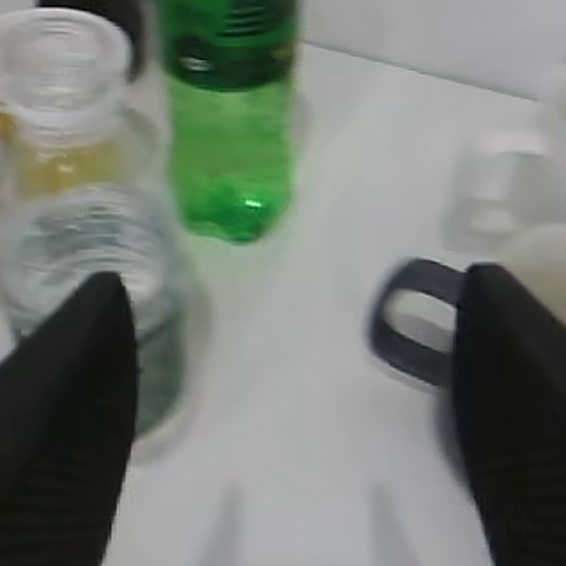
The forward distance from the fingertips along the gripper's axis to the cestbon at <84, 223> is 0.112 m.
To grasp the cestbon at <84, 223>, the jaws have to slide left.
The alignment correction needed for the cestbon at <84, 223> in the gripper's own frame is 0.057 m to the left and 0.043 m down.
